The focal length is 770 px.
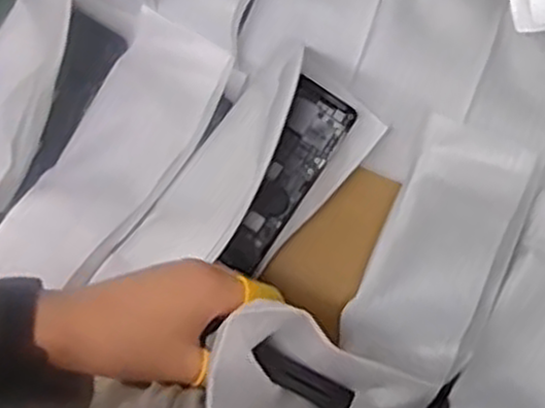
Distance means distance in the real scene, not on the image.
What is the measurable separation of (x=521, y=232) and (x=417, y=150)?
96 millimetres

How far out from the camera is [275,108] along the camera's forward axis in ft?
1.70

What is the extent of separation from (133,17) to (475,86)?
275mm

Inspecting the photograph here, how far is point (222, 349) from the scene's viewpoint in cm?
42.0

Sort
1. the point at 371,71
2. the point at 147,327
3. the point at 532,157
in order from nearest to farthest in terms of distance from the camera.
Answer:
the point at 147,327 < the point at 532,157 < the point at 371,71

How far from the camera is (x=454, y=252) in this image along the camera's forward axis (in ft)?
1.79

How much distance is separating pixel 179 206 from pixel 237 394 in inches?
7.14

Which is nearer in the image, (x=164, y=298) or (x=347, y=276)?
(x=164, y=298)

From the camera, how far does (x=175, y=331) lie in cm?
45.5

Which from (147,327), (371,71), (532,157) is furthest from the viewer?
(371,71)

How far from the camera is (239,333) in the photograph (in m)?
0.43

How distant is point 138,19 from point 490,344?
1.204 feet

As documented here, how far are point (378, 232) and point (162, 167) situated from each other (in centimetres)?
17.0

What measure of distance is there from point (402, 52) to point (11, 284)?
315mm

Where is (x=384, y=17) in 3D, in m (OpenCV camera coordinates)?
(0.086, -0.144, 0.576)

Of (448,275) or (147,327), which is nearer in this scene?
(147,327)

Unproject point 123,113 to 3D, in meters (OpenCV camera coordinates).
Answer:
(-0.116, -0.072, 0.613)

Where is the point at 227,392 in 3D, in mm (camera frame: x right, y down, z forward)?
(-23, 98, 431)

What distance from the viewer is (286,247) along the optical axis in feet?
1.96

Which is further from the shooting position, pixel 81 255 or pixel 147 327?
pixel 81 255

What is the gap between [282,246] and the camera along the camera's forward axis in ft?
1.96

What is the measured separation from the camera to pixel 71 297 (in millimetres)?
440

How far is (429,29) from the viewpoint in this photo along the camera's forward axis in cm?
57.2
